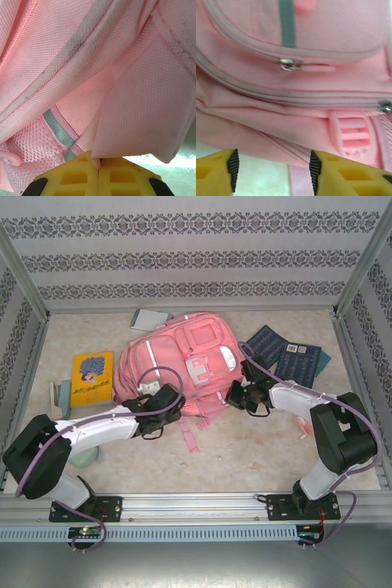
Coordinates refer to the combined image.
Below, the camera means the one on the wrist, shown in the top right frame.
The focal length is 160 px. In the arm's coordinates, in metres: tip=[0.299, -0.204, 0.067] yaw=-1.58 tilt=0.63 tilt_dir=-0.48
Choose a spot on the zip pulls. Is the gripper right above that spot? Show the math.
Zip pulls: at (288, 64)
Spot straight below the gripper: (261, 147)
Offset right in the image ≈ 0.009 m
Offset up in the image ≈ 0.057 m
Image right, in the arm's axes = (cos(yaw), sin(yaw)) = (cos(-1.58), sin(-1.58)) = (-0.009, -1.000)
Image up, in the arm's axes = (-sin(yaw), cos(yaw)) = (1.000, -0.009)
Move = offset right × image right + offset up × image up = 0.009 × (-0.009, -1.000) + 0.057 × (1.000, -0.009) = (0.057, -0.010) m
Goal = tip + move = (0.299, -0.204) + (0.057, -0.010) = (0.356, -0.214) m
Length of the move = √(0.057² + (-0.010)²) = 0.058 m
Lined up (within 0.02 m)? 0.058 ≥ 0.02, so no
